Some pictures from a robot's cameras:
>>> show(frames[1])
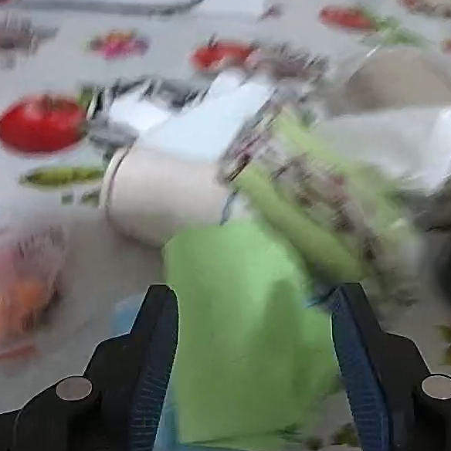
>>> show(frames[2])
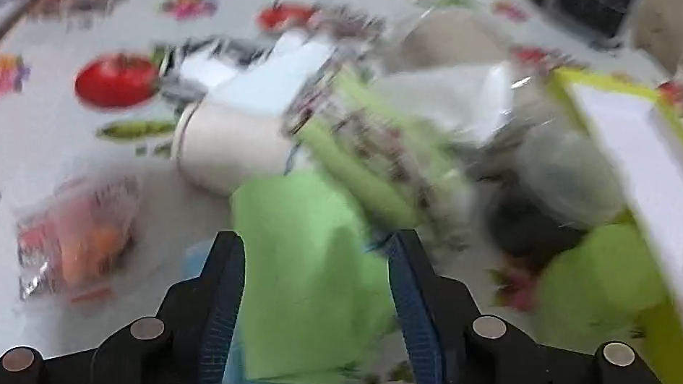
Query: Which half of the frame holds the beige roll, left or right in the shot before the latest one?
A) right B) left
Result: B)
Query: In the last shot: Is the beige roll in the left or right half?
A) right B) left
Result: B)
